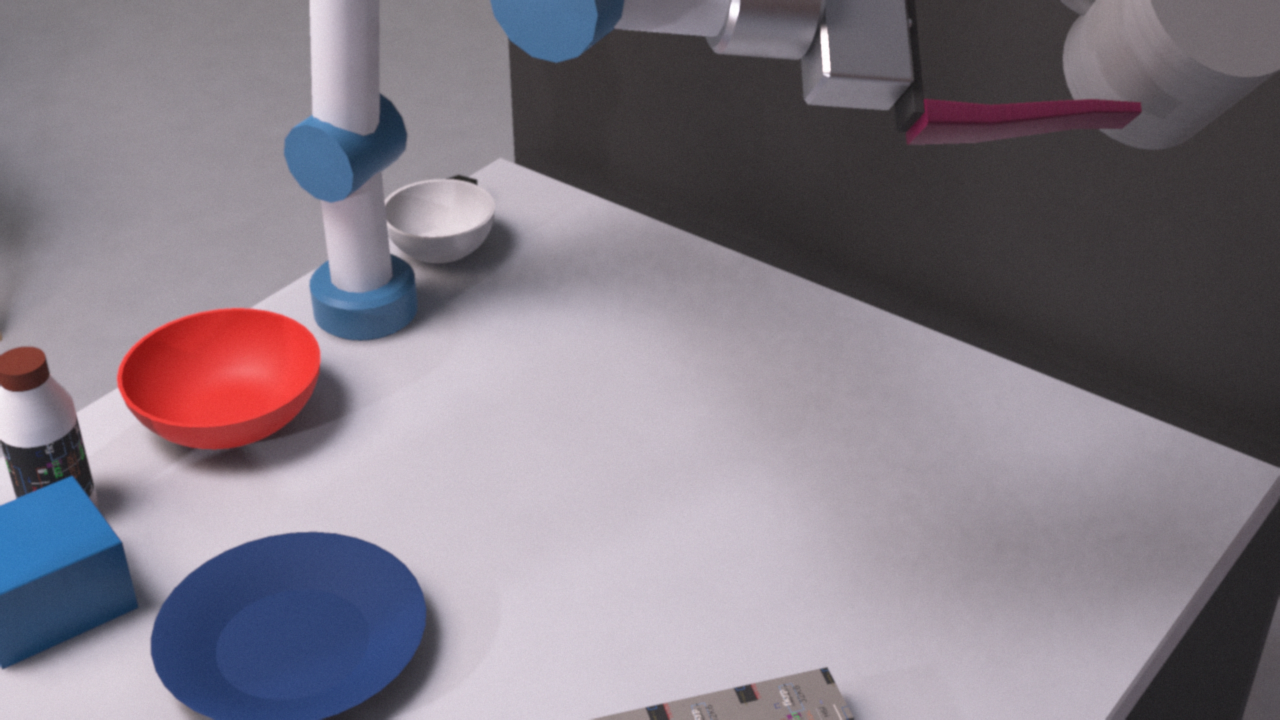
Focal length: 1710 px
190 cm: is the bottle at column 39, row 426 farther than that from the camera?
no

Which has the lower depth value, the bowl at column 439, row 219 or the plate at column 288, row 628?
the plate

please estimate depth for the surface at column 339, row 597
105.0 cm

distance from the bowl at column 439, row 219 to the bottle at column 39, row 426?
42.7 cm

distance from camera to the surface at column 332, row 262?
125.9 cm

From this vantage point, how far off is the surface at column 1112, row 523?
110.9 cm

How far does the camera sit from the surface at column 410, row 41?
348.6 cm

